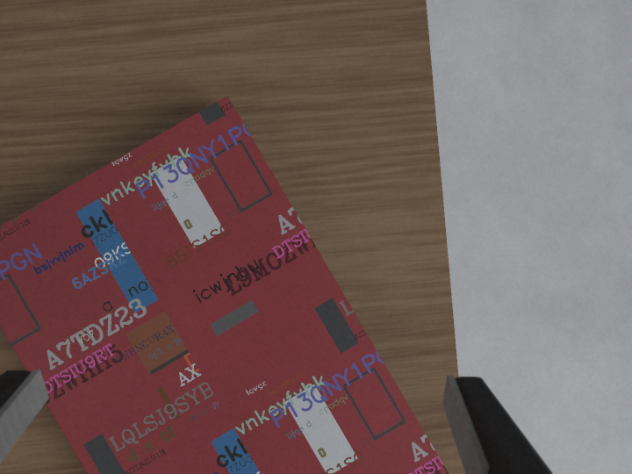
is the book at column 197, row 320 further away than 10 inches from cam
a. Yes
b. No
b
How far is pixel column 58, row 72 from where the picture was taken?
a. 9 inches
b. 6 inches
a
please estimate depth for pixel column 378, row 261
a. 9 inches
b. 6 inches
a
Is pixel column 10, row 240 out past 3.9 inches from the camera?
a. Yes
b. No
a
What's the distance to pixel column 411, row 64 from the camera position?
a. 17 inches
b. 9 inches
b
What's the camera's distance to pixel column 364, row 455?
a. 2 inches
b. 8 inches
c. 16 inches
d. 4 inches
b
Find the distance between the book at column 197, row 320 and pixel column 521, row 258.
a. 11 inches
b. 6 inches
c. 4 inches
b
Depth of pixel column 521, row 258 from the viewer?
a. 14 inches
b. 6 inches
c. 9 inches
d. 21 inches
c
